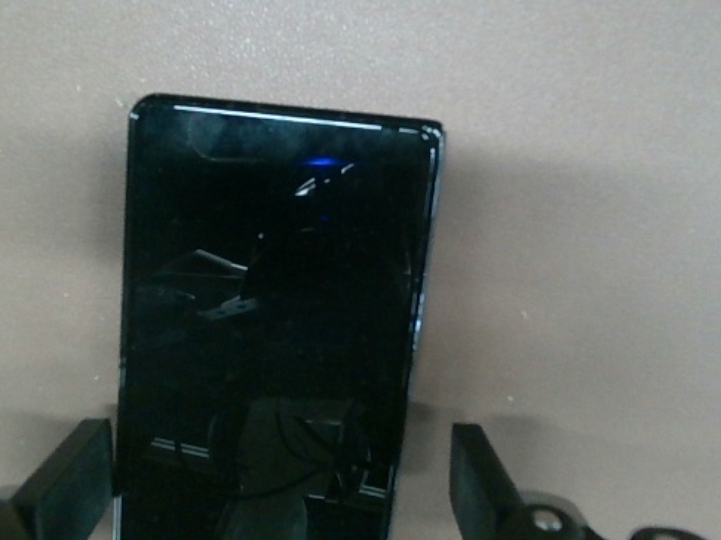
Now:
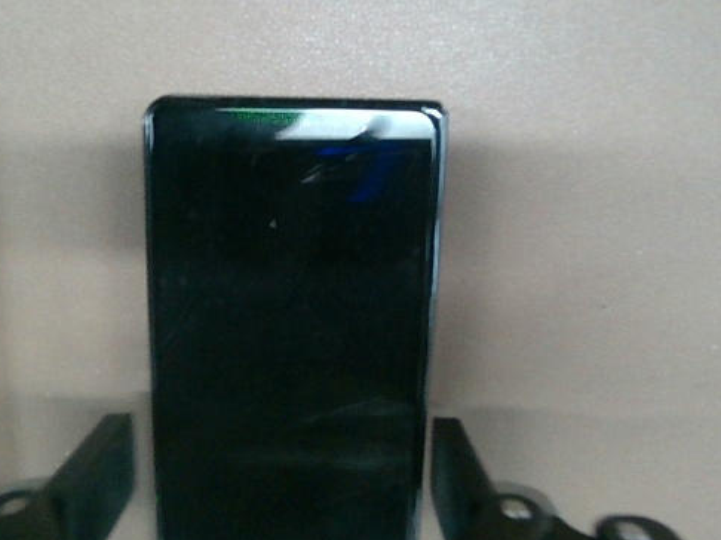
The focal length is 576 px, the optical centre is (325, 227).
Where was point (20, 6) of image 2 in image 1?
out of view
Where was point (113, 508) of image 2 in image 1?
on the gripper
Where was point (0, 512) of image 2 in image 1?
on the gripper
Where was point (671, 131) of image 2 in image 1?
out of view
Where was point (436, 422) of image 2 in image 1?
on the gripper
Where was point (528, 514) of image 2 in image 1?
on the gripper
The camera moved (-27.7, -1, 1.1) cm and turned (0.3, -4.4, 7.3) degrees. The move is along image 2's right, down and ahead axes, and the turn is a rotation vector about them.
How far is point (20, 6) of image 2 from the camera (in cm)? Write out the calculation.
Match in image 1: out of view, so can't triangulate
Estimated depth: about 14.2 cm
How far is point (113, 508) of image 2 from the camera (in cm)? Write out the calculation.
Match in image 1: it moves with the camera, so can't triangulate
Estimated depth: about 13.7 cm
